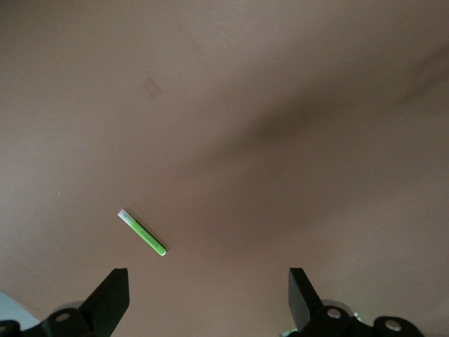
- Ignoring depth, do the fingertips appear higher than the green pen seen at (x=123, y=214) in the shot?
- no
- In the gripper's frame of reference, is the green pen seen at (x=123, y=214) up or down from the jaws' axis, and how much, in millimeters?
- down by 59 millimetres
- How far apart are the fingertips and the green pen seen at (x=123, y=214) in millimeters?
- ~435 millimetres
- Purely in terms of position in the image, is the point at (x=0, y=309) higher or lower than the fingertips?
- lower
